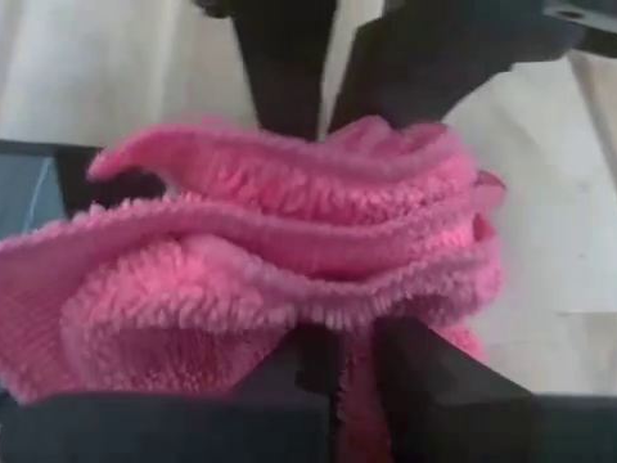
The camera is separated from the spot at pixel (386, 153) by 10.5 cm.
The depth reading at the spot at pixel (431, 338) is 7.6 cm.
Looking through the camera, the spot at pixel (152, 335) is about 9.5 cm away.
